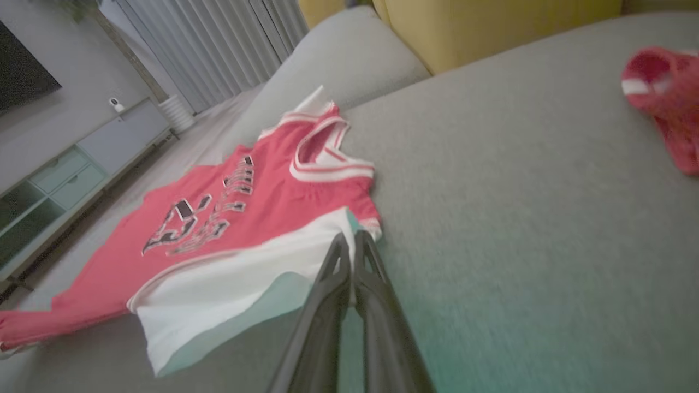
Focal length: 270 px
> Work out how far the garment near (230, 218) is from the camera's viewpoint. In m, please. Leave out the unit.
0.268
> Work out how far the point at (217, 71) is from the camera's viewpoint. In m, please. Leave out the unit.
3.431
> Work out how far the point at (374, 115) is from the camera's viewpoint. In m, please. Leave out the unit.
0.334
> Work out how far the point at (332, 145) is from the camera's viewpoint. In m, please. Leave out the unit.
0.306
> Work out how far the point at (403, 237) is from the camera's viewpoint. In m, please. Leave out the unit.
0.183
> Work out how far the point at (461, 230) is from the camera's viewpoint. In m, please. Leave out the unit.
0.170
